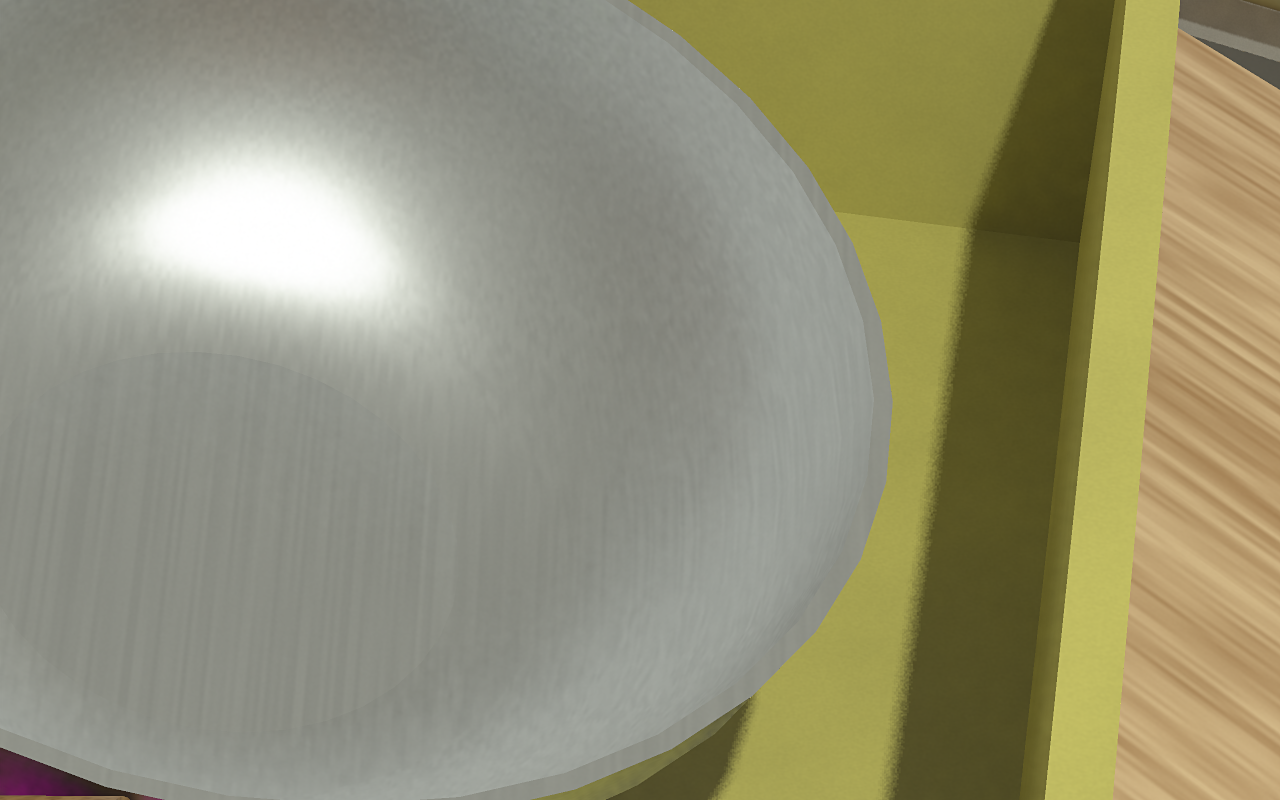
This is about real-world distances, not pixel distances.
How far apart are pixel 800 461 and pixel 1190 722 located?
0.116 m

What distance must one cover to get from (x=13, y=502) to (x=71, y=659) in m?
0.032

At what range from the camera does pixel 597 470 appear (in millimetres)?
703

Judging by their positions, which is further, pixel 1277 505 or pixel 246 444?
pixel 1277 505

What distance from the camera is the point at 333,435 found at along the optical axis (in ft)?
2.322

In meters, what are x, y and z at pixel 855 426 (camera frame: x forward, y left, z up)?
(0.664, -0.033, -0.004)

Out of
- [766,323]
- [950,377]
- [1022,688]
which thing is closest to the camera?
[766,323]

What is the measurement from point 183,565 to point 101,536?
0.014 m

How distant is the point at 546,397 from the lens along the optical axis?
2.339 ft

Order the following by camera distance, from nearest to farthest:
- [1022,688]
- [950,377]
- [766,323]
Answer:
[766,323]
[1022,688]
[950,377]

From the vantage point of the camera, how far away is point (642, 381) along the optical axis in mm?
707

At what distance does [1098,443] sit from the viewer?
2.046 ft

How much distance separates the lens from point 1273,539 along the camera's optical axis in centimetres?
79.3

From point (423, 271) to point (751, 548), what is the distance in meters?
0.086

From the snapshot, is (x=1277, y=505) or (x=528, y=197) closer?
(x=528, y=197)

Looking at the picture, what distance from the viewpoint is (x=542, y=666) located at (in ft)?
2.228

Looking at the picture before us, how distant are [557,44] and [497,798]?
0.166 meters

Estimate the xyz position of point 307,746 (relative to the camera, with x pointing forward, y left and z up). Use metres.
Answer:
(0.663, 0.051, -0.054)

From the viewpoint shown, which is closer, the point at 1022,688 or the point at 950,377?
the point at 1022,688

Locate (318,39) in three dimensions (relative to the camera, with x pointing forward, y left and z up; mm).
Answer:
(722, 54, 61)

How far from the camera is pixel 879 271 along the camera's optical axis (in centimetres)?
84.4

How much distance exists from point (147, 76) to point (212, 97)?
0.038 feet

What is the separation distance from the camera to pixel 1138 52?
2.301 ft
